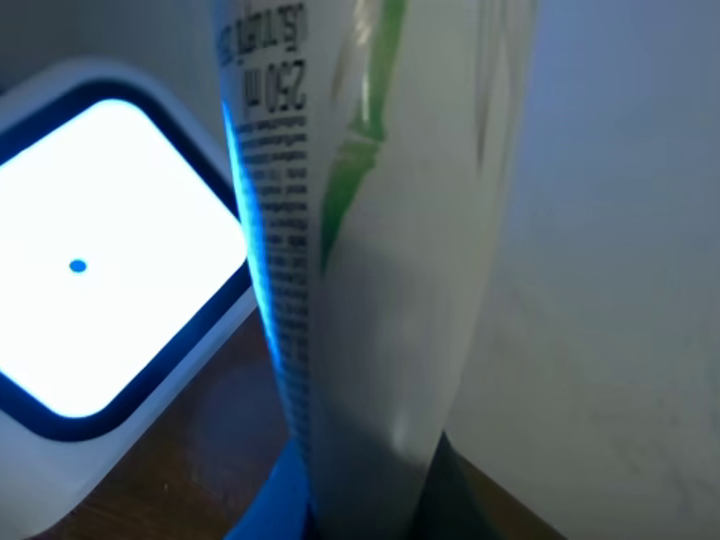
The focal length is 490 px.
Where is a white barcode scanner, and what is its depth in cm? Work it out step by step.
Location: (69, 297)
Edge pixels: (69, 63), (69, 510)
Span in pixels = 510 - 63 = 447 px
Real span ~ 12.3 cm
Depth = focal length * real span / span in pixels = 490 * 12.3 / 447 = 13.5 cm
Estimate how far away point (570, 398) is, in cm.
28.7
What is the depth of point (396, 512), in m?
0.06
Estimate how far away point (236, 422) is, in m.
0.24
